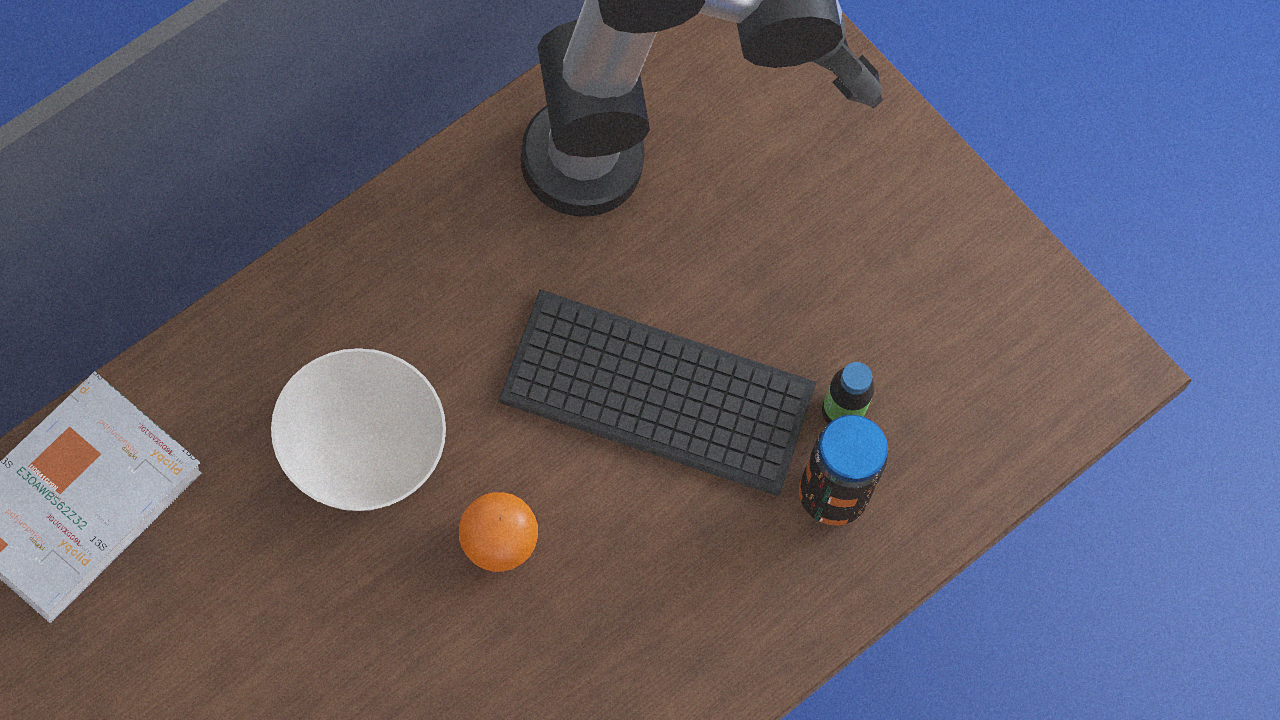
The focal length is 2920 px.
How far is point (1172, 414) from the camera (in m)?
3.98
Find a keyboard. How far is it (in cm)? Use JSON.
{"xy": [658, 392], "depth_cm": 297.2}
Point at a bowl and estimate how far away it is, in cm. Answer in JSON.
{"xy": [358, 429], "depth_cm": 294.0}
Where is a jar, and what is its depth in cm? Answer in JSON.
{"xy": [843, 470], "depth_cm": 282.9}
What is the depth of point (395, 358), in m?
2.92
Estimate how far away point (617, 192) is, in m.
3.04
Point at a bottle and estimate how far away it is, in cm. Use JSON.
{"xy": [849, 392], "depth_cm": 292.1}
